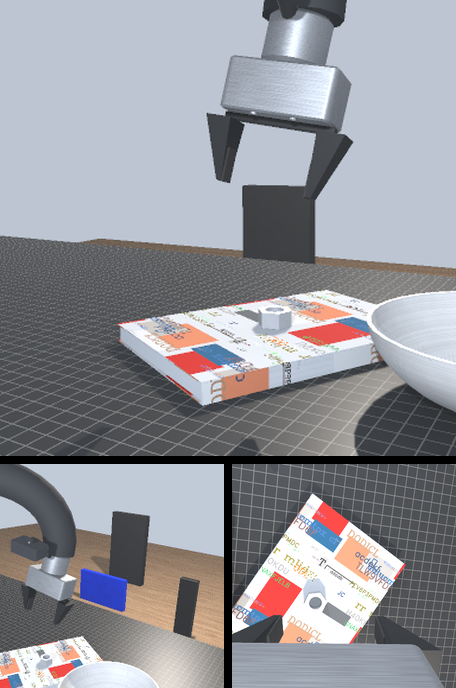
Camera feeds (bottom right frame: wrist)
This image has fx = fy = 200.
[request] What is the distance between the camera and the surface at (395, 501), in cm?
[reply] 29.1 cm
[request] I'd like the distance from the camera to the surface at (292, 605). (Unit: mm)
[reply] 263 mm
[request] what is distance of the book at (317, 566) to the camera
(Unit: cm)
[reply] 26.4 cm
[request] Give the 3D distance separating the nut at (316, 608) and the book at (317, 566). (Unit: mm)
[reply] 55 mm
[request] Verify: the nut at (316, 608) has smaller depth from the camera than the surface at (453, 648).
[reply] yes
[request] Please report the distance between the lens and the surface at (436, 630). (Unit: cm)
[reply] 32.5 cm
